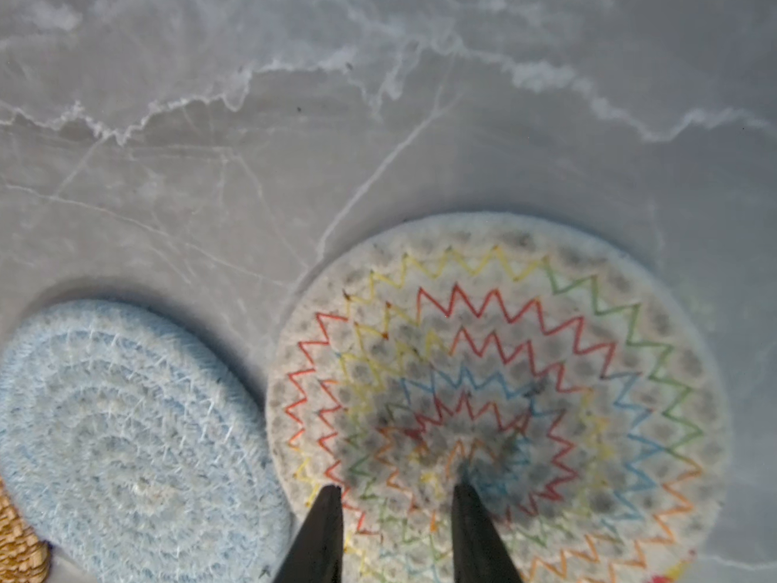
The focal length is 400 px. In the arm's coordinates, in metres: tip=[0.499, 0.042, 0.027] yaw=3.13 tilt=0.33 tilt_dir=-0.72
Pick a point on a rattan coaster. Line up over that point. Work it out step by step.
Rattan coaster: at (128, 444)
Going straight down, the gripper lands at: (404, 487)
Gap right in the picture ≈ -0.086 m
Gap up in the picture ≈ -0.002 m
Picture right, in the arm's axes = (cos(yaw), sin(yaw)) = (cos(3.13), sin(3.13)) = (-1.000, 0.012)
Picture up, in the arm's axes = (-sin(yaw), cos(yaw)) = (-0.012, -1.000)
Move = gap right * picture right + gap up * picture up = -0.086 * (-1.000, 0.012) + (-0.002) * (-0.012, -1.000) = (0.086, 0.001) m
Target = tip + move = (0.499, 0.042) + (0.086, 0.001) = (0.585, 0.043) m
Distance to move = sqrt(0.086^2 + 0.001^2) = 0.086 m
Lined up before the move (within 0.02 m)? 0.086 >= 0.02, so no
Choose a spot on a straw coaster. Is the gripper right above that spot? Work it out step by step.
Straw coaster: at (488, 353)
Going straight down, the gripper lands at: (404, 487)
Gap right in the picture ≈ 0.020 m
Gap up in the picture ≈ 0.037 m
Picture right, in the arm's axes = (cos(yaw), sin(yaw)) = (cos(3.13), sin(3.13)) = (-1.000, 0.012)
Picture up, in the arm's axes = (-sin(yaw), cos(yaw)) = (-0.012, -1.000)
Move = gap right * picture right + gap up * picture up = 0.020 * (-1.000, 0.012) + 0.037 * (-0.012, -1.000) = (-0.020, -0.037) m
Target = tip + move = (0.499, 0.042) + (-0.020, -0.037) = (0.479, 0.005) m
Distance to move = sqrt((-0.020)^2 + (-0.037)^2) = 0.042 m
Lined up (within 0.02 m)? 0.042 >= 0.02, so no
